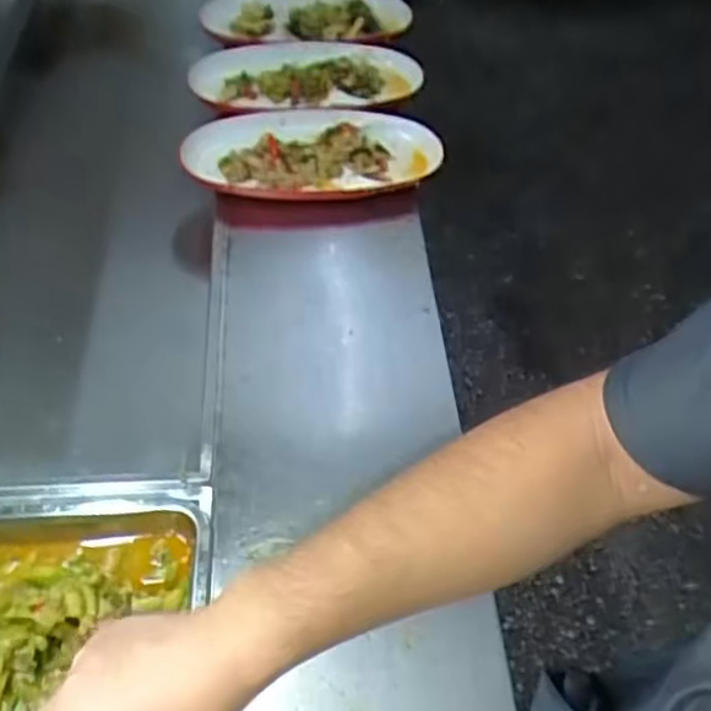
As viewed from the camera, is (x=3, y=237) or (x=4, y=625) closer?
(x=4, y=625)

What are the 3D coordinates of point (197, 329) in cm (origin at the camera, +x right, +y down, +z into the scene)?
(-20.0, -3.3, 96.4)

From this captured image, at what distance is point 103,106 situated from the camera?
1.110 m

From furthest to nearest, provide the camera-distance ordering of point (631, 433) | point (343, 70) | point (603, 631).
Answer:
point (603, 631), point (343, 70), point (631, 433)

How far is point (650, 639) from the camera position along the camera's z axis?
4.571 ft

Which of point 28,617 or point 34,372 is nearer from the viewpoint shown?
point 28,617

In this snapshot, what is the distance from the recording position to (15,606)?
0.611 meters

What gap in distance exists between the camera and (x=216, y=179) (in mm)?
936

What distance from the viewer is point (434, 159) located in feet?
3.239

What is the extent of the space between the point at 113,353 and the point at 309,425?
313mm

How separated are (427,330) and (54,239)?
482 mm

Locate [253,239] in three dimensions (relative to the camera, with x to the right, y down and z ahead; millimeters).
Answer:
(-119, -134, 879)

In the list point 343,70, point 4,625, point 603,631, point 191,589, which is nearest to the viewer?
point 4,625

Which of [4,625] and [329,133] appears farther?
[329,133]

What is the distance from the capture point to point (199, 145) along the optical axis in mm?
955

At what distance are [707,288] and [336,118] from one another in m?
1.415

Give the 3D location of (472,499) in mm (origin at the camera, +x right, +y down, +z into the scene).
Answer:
(62, 77, 404)

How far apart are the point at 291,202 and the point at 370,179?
10.4cm

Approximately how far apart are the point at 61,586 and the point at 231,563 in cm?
14.3

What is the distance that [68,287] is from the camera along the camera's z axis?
0.948 meters

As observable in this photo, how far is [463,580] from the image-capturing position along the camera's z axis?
0.411 meters

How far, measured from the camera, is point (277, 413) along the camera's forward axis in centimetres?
79.8

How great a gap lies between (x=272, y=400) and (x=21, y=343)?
0.370m
